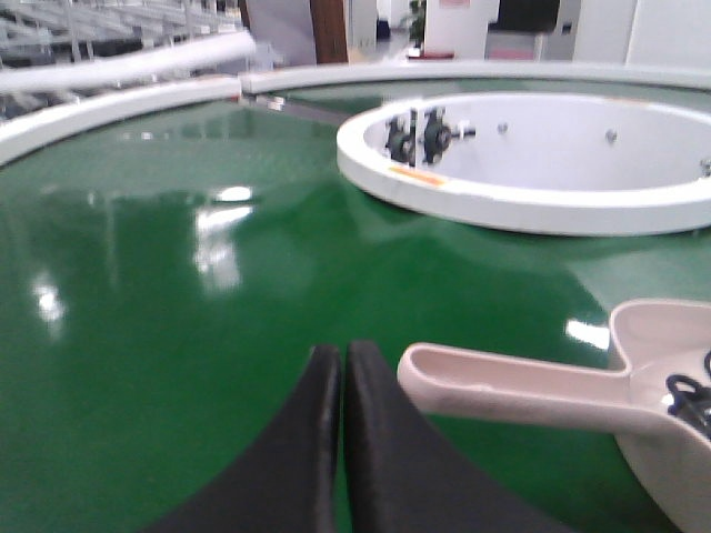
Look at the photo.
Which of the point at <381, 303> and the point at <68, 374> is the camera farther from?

the point at <381, 303>

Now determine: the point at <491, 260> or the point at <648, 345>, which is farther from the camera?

the point at <491, 260>

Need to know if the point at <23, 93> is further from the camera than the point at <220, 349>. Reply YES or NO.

YES

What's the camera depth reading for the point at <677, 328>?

roughly 37.4 centimeters

